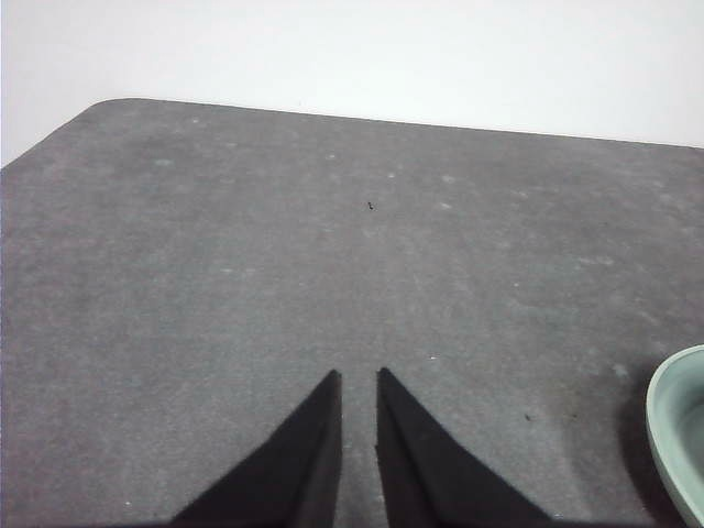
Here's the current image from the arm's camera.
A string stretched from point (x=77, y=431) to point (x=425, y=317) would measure 8.3 in.
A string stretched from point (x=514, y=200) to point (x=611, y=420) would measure 11.4 in.
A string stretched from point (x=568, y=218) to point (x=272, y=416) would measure 14.7 in.
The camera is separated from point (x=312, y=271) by 14.7 in.
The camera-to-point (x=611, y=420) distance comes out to 11.0 in.
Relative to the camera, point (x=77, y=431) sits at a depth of 9.5 in.
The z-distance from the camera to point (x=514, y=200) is 20.6 in.
